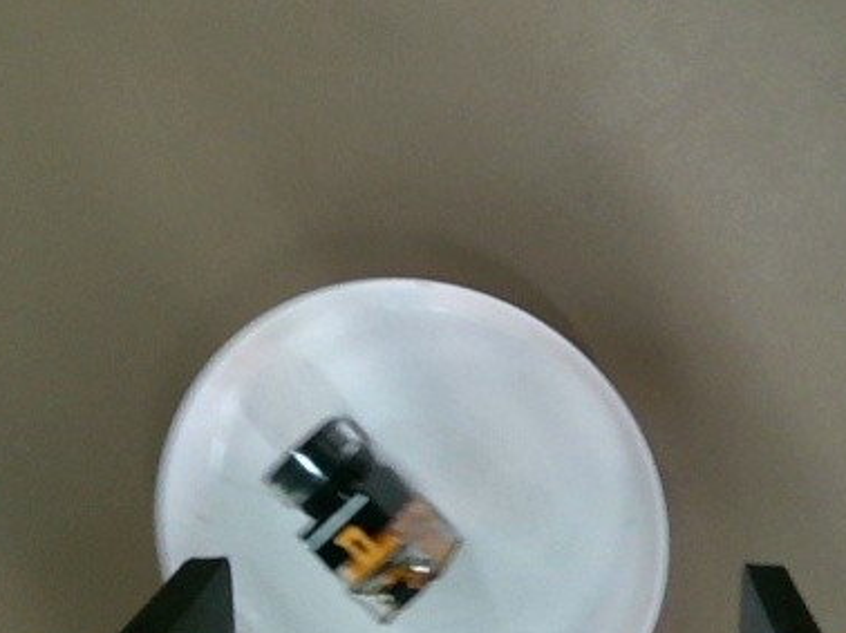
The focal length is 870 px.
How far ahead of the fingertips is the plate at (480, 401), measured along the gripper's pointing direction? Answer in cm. About 14.7 centimeters.
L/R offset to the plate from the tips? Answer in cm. Estimate: 1.3 centimeters left.
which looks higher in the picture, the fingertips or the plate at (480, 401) The plate at (480, 401) is higher in the picture.
